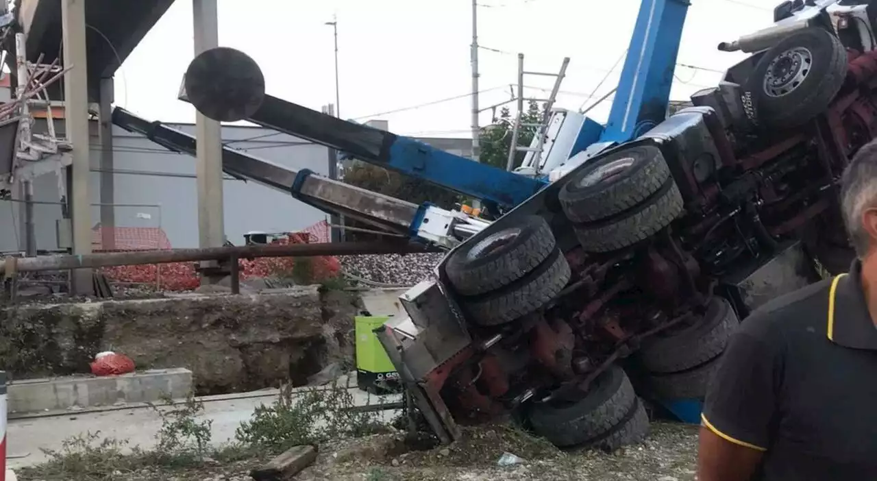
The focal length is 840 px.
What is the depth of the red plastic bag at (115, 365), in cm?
766.8
